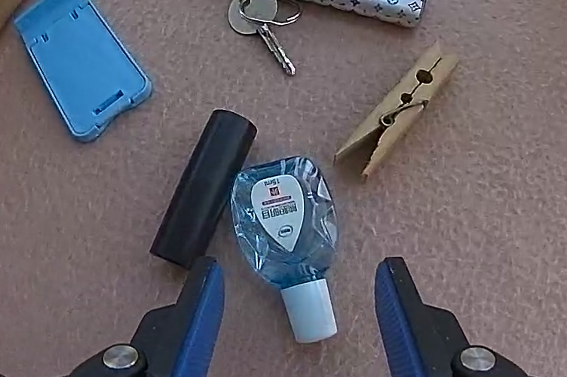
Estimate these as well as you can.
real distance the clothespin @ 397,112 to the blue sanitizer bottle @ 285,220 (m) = 0.05
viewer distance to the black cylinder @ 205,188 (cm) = 14
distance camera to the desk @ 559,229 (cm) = 14
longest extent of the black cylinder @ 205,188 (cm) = 5
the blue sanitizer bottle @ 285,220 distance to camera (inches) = 5
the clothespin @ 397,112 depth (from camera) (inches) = 6
